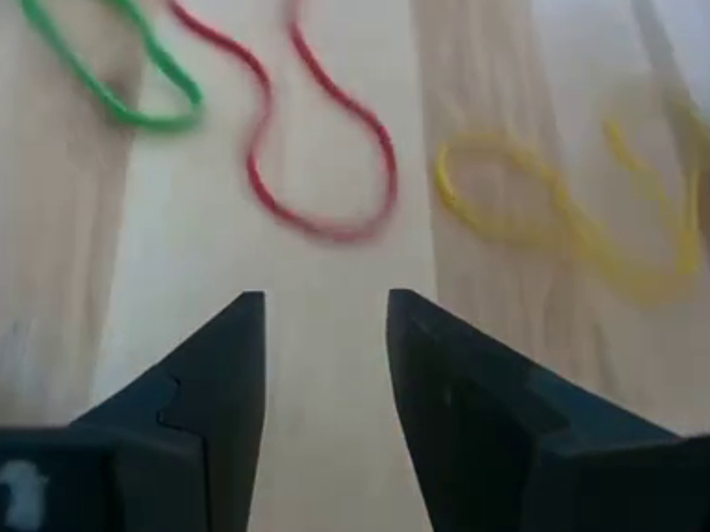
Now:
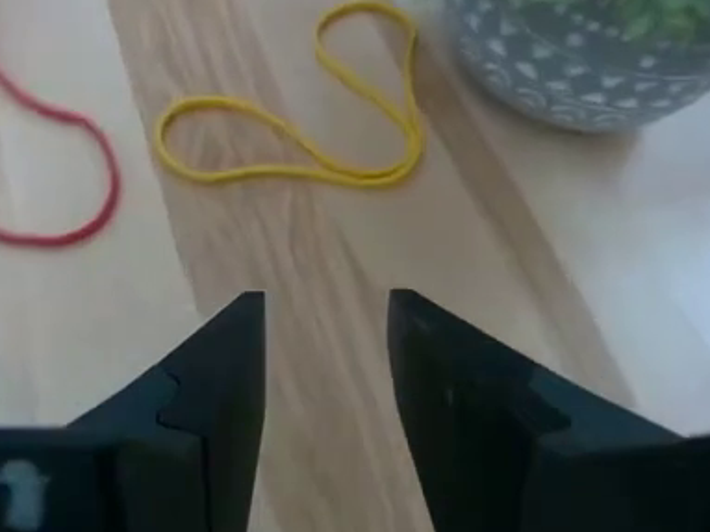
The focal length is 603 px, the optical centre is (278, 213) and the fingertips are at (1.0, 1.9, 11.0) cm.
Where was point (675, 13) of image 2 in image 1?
out of view
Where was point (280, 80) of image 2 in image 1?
[563, 138]
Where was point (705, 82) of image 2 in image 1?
out of view
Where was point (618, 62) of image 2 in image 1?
out of view
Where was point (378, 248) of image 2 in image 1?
[629, 349]
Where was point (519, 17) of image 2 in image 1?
out of view
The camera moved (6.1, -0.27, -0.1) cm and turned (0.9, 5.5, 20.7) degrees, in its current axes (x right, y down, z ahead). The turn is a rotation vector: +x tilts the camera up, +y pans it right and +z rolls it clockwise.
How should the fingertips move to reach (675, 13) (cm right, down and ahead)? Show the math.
Match in image 1: out of view, so can't triangulate
Estimated depth ≈ 12.3 cm
Right of the camera = (x - centre x) * depth / focal length = (675 - 278) * 12.3 / 603 = 8.1 cm
Down from the camera = (y - centre y) * depth / focal length = (13 - 213) * 12.3 / 603 = -4.1 cm
From the fingertips = (right, down, depth) - fingertips = (8.1, -4.1, 12.3) - (1.0, 1.9, 11.0) = (7.1, -6.0, 1.3) cm
Would closing now pinch that exact spot? no
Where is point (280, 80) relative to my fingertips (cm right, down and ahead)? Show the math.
Match in image 1: (563, 138)
Lens distortion: small
With the camera's turn undone = (563, 138) rotated by (-0.9, -5.5, -20.7) degrees = (455, 68)
Parallax in x = 455 - 280 = 175 px
Pixels from centre = 455 - 278 = 177 px
Depth = (focal length * move right - pixels from centre * move ahead) / parallax = (603 * 6.1 - 177 * (-0.1)) / 175 = (3678.3 - (-17.7)) / 175 = 3696 / 175 = 21.1 cm
Right of the camera = (x - centre x) * depth / focal length = (280 - 278) * 21.1 / 603 = 0.1 cm
Down from the camera = (y - centre y) * depth / focal length = (80 - 213) * 21.1 / 603 = -4.7 cm
From the fingertips = (right, down, depth) - fingertips = (0.1, -4.7, 21.1) - (1.0, 1.9, 11.0) = (-0.9, -6.6, 10.1) cm
Would closing now pinch that exact spot? no
